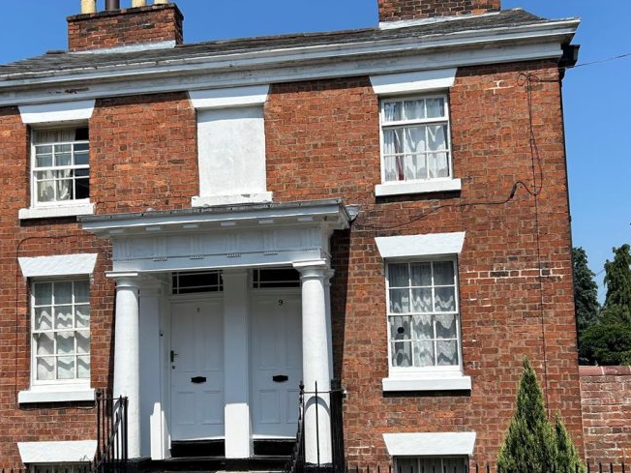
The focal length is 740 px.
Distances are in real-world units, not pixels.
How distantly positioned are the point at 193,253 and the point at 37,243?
2766mm

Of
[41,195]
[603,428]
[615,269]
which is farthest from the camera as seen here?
[615,269]

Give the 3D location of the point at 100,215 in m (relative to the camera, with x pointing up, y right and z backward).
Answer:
(0.28, -2.85, -9.72)

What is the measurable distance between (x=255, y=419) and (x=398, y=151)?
4.37 m

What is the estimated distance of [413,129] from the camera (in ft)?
35.3

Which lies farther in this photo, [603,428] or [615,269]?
[615,269]

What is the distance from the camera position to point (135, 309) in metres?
9.96

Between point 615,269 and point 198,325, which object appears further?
point 615,269

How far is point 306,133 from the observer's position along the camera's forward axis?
35.3ft

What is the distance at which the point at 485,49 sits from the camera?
10.5 m

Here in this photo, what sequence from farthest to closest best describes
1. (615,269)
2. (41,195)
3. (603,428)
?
(615,269) > (41,195) > (603,428)

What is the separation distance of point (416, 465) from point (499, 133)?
15.5 ft

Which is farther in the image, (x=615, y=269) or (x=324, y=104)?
(x=615, y=269)

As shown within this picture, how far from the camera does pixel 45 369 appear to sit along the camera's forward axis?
1082 cm

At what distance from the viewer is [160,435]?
10.3 m

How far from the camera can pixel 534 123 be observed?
10.3m

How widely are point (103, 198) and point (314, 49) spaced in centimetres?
380

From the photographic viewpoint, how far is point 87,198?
11.2 meters

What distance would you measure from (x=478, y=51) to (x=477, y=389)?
4661 mm

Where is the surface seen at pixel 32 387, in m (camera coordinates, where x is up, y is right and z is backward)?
(-2.24, -4.20, -10.69)

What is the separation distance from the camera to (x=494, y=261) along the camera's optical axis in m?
10.1

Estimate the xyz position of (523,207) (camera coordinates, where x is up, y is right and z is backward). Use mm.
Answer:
(388, 2824, -10149)

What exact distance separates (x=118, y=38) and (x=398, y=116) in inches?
204
